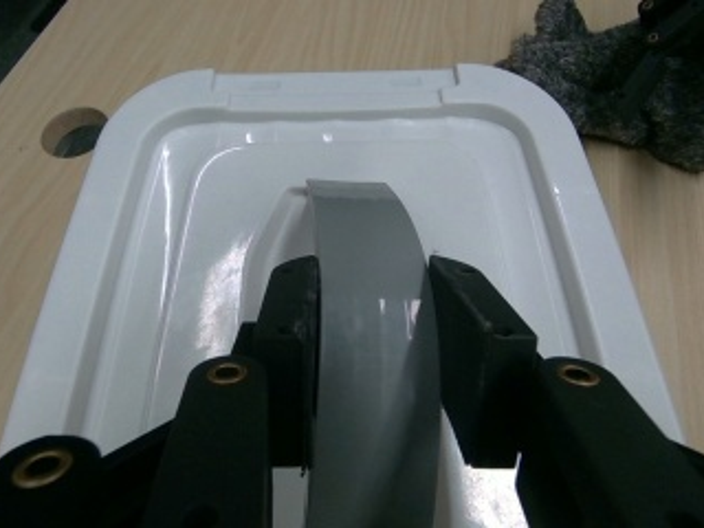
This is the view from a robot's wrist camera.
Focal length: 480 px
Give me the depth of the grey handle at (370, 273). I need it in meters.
Roughly 0.092 m from the viewpoint.
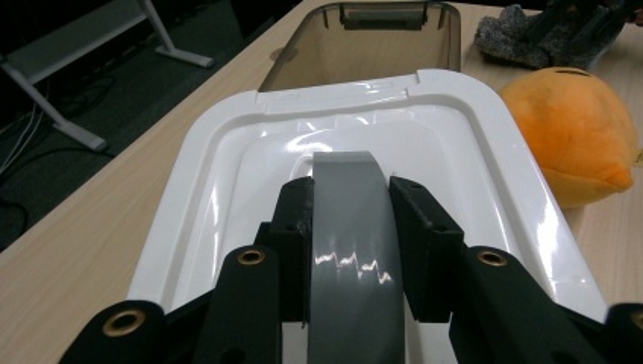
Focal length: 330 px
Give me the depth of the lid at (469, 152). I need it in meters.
Roughly 0.180 m from the viewpoint.
